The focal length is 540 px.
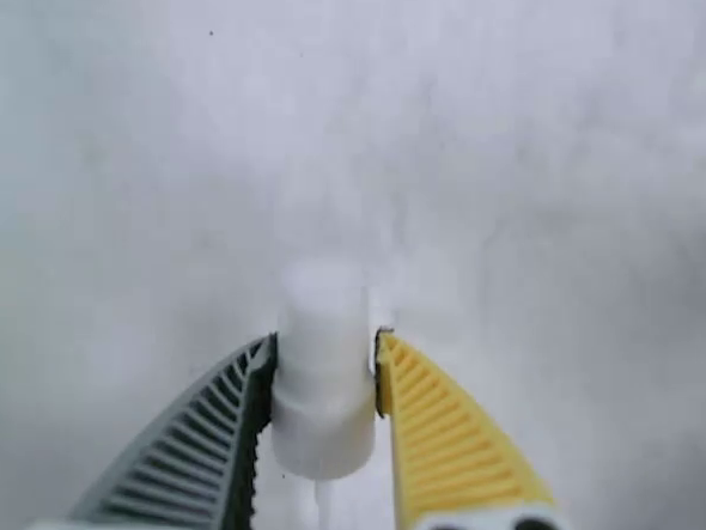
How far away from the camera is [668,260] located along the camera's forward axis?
0.489 ft

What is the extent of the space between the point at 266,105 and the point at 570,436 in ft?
0.42

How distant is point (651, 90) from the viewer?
149 millimetres

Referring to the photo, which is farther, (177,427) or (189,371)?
(189,371)

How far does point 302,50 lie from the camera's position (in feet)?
0.52

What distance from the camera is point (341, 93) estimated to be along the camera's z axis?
157 millimetres

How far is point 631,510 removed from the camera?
0.492 feet

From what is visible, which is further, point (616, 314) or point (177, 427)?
point (616, 314)

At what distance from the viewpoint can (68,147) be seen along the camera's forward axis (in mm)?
164

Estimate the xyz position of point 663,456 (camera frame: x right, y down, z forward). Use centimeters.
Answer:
(8.5, 5.2, 14.9)

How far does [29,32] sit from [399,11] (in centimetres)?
11.3

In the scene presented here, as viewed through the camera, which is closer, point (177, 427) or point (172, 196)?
point (177, 427)

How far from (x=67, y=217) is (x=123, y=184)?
0.02 m

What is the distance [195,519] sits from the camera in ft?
0.25

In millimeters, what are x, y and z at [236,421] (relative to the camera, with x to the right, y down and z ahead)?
(-22, 29, 100)

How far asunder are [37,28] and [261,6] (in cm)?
7.0

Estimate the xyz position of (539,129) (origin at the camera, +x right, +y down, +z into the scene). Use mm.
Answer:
(52, -38, 152)

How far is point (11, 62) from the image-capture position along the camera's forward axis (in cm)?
16.5

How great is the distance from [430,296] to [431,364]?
4.1 centimetres

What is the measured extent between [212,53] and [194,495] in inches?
4.98

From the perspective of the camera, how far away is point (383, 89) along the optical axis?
15.6cm
